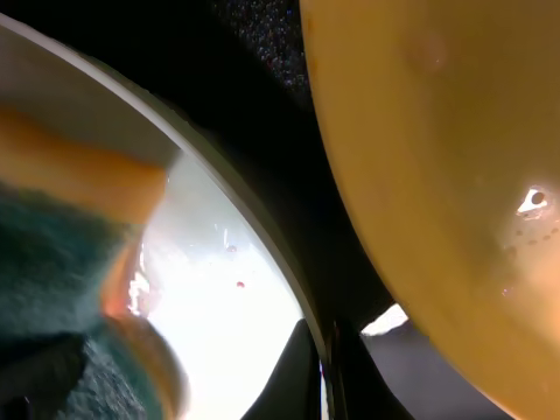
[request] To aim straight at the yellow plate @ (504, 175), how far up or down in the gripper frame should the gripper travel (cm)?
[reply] 4.6cm up
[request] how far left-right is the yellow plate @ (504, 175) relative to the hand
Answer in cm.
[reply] 3.7cm right
